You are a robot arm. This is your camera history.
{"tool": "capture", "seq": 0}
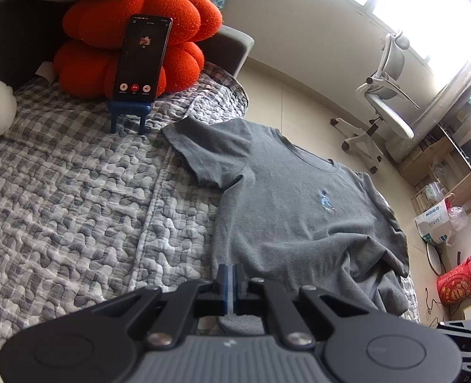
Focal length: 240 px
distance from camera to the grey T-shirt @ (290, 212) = 38.0 centimeters
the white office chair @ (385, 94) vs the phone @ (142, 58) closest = the phone
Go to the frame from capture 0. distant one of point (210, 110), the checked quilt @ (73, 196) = point (210, 110)
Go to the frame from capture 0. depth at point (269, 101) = 161.6 centimeters
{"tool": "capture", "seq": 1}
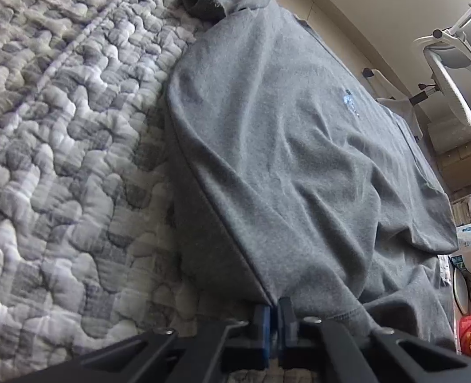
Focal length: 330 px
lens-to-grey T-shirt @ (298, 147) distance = 29.0 centimeters
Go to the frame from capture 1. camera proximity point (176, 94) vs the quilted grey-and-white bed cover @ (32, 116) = the quilted grey-and-white bed cover @ (32, 116)
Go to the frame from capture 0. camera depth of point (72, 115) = 32.8 centimeters
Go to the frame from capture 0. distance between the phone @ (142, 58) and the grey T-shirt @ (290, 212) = 35.4 centimeters
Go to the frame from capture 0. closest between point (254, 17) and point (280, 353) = point (280, 353)
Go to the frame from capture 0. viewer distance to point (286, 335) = 5.9 centimeters
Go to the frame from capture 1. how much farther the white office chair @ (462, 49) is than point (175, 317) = 106.2 centimeters
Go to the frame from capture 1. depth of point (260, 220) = 16.1 centimeters
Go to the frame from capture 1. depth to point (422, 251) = 37.3 centimeters
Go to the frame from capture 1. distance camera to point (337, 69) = 45.3 centimeters
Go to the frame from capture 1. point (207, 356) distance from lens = 7.6 centimeters
